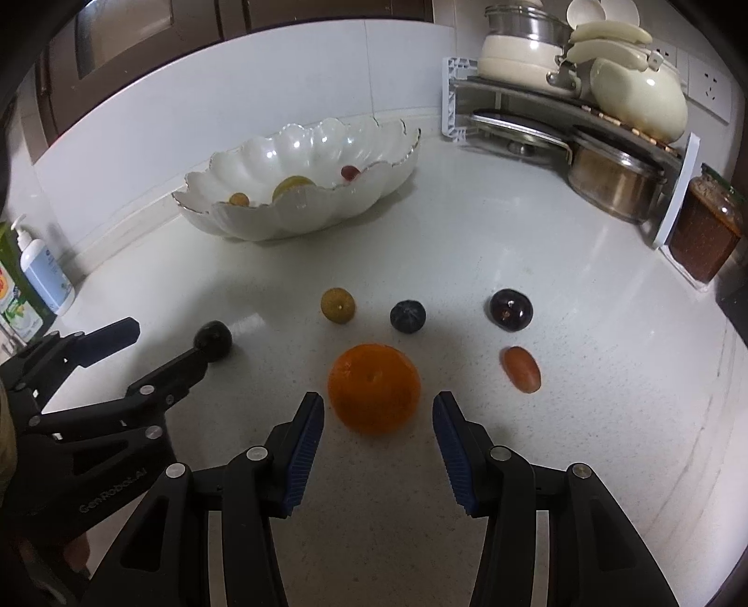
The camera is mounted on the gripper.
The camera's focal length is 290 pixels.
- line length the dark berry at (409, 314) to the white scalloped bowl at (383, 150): 25 cm
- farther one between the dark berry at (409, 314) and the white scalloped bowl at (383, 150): the white scalloped bowl
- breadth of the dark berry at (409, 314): 2 cm
